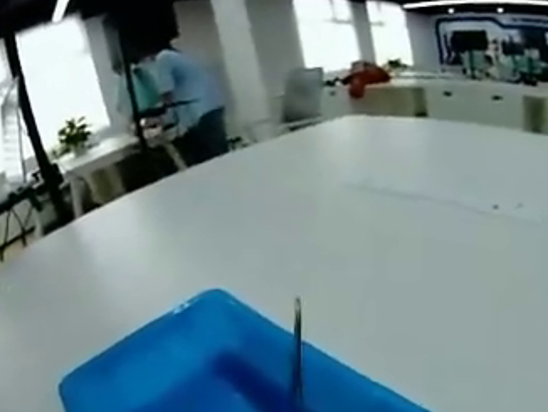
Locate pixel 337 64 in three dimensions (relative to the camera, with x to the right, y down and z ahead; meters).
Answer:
(0.922, -2.191, 5.083)

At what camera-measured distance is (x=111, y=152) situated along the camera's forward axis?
1.883 meters

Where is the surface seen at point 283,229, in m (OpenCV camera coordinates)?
(0.011, 0.028, 0.414)

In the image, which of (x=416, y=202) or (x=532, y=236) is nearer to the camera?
(x=532, y=236)

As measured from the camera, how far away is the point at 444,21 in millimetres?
5122

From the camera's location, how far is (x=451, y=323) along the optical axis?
22.0 centimetres

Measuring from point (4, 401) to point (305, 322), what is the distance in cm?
28.0

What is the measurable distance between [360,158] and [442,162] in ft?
0.497

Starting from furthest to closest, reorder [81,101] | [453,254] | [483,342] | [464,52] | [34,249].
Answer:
[464,52], [81,101], [34,249], [453,254], [483,342]

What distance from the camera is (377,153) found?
0.662 m

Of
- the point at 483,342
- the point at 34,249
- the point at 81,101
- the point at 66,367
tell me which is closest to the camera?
the point at 483,342

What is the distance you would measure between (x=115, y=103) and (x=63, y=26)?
1.270 metres

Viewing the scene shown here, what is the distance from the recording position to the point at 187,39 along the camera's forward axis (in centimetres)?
417.6

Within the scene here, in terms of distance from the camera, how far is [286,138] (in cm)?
93.4

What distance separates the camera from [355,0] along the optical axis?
5.141m

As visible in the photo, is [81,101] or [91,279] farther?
[81,101]

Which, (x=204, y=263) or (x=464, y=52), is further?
(x=464, y=52)

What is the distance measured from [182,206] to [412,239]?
374 mm

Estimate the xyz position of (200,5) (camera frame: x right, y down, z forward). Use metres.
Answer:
(-0.989, -2.747, 4.196)

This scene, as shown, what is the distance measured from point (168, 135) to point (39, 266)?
1.663 metres

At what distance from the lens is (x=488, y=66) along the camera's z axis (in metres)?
4.104

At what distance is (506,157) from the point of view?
55.3cm

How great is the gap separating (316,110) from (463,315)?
1981 mm
